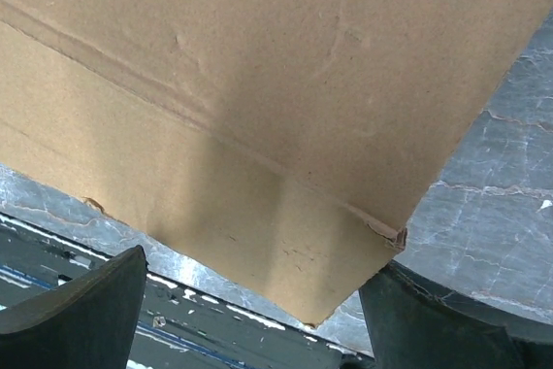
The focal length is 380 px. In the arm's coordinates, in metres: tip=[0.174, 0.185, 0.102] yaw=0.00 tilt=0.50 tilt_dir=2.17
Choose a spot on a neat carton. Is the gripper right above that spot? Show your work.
Neat carton: pixel (268, 124)
Where the gripper would land: (249, 256)
Gap right in the picture ~ 0.013 m
Gap up in the picture ~ 0.059 m
Picture right, in the arm's axes = (cos(yaw), sin(yaw)) = (cos(0.00), sin(0.00)) = (1.000, 0.000)
Picture up, in the arm's axes = (-sin(yaw), cos(yaw)) = (0.000, 1.000)
Move = gap right * picture right + gap up * picture up = 0.013 * (1.000, 0.000) + 0.059 * (0.000, 1.000) = (0.013, 0.059) m
Goal = tip + move = (0.174, 0.185) + (0.013, 0.059) = (0.187, 0.244) m
Length of the move = sqrt(0.013**2 + 0.059**2) = 0.060 m
Lined up (within 0.02 m)? 0.060 >= 0.02, so no
